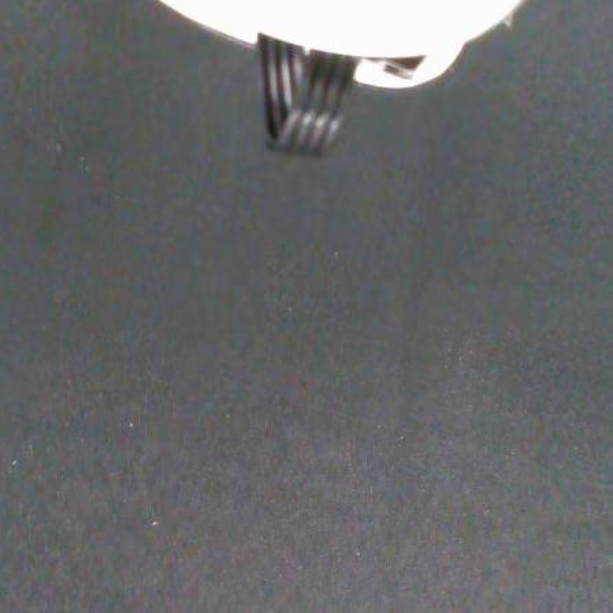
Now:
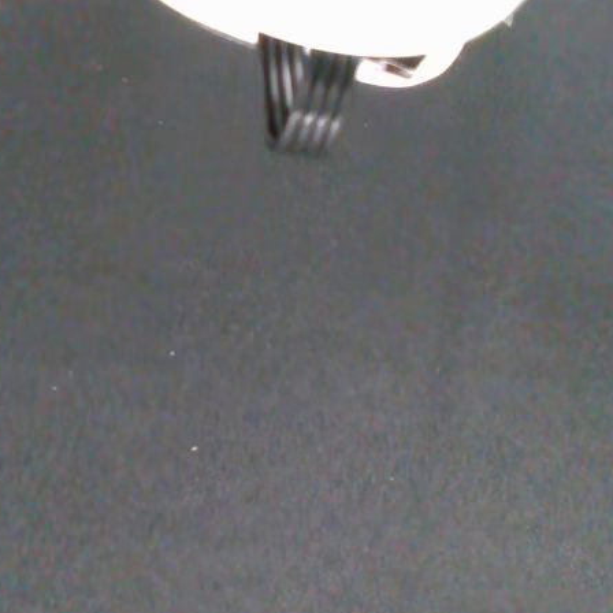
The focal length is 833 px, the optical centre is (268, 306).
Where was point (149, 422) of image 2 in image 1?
[109, 495]
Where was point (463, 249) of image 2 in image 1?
[421, 314]
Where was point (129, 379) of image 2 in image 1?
[88, 452]
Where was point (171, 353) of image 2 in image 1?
[130, 425]
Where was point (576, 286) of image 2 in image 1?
[540, 349]
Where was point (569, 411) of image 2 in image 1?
[541, 479]
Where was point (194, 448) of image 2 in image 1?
[155, 522]
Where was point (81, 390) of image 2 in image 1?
[41, 464]
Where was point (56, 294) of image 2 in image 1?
[17, 368]
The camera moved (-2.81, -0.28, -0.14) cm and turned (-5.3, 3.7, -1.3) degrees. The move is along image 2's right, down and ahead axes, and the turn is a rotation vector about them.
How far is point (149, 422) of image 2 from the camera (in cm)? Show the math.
In image 1: (109, 495)
Lens distortion: small
With the camera's turn undone = (109, 495) rotated by (5.3, -3.7, 1.3) degrees = (52, 413)
Shift in x = 52 − 149 = -97 px
Pixels from centre = 52 − 268 = -216 px
Depth = (focal length × move right − pixels from centre × move ahead) / shift = (833 × (-2.81) − (-216) × (-0.14)) / (-97) = (-2340.73 − 30.24) / (-97) = -2370.97 / (-97) = 24.4 cm
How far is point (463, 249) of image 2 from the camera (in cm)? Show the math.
In image 1: (421, 314)
Lens distortion: small
With the camera's turn undone = (421, 314) rotated by (5.3, -3.7, 1.3) degrees = (367, 240)
Shift in x = 367 − 463 = -96 px
Pixels from centre = 367 − 268 = 99 px
Depth = (focal length × move right − pixels from centre × move ahead) / shift = (833 × (-2.81) − 99 × (-0.14)) / (-96) = (-2340.73 − (-13.86)) / (-96) = -2326.87 / (-96) = 24.2 cm
